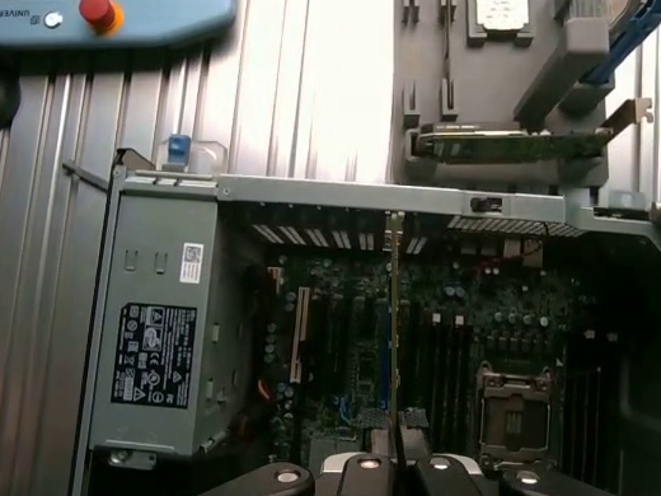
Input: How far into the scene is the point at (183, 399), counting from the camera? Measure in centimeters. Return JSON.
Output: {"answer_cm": 31.7}
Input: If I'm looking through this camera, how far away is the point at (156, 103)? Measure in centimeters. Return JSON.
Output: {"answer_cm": 52.7}
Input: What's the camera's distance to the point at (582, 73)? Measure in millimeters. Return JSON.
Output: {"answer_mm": 379}
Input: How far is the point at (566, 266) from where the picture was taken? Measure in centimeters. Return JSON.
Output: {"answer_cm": 45.1}
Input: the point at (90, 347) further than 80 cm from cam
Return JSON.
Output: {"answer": false}
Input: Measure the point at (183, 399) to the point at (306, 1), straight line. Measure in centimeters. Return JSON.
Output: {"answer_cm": 41.8}
